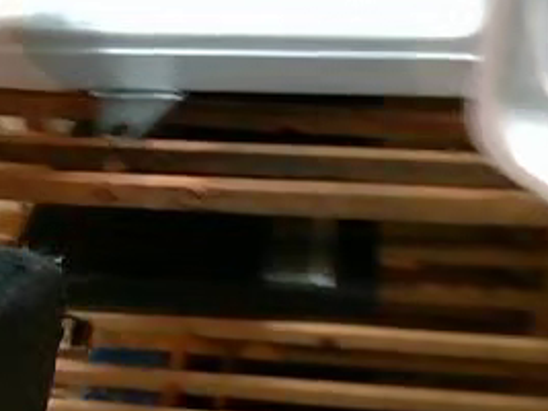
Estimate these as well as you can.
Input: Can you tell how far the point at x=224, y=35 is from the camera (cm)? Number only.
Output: 39
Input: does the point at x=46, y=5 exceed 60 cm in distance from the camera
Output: No.
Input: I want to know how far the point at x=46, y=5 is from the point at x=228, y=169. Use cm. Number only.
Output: 13
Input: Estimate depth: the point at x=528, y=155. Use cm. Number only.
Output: 24
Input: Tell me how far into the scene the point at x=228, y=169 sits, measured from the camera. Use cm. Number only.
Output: 38
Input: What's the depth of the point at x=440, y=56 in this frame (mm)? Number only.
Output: 376
